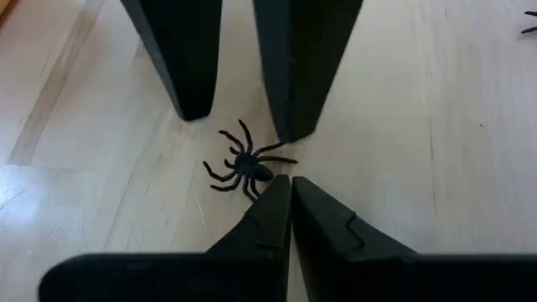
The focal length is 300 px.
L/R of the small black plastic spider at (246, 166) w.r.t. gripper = left
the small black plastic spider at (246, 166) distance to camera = 0.11 metres
